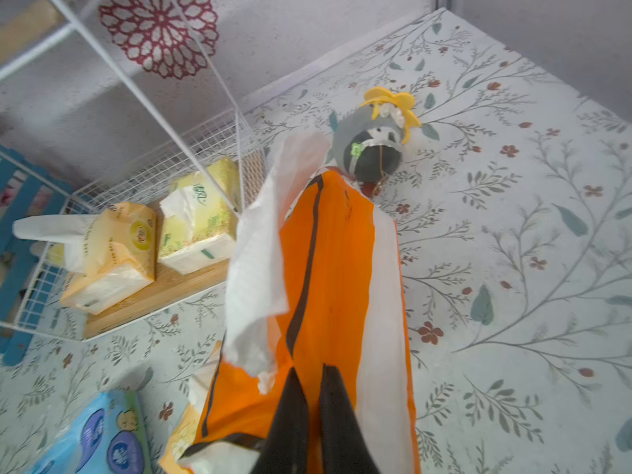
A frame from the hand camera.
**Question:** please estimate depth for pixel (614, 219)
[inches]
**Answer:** 9.2 inches

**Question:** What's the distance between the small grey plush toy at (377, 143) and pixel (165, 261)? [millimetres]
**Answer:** 272 millimetres

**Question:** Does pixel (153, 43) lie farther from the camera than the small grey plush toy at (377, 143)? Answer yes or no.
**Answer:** Yes

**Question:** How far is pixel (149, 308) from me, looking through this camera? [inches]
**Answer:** 13.7 inches

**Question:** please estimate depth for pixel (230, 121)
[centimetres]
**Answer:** 56.3 centimetres

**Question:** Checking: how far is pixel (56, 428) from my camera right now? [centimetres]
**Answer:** 31.9 centimetres

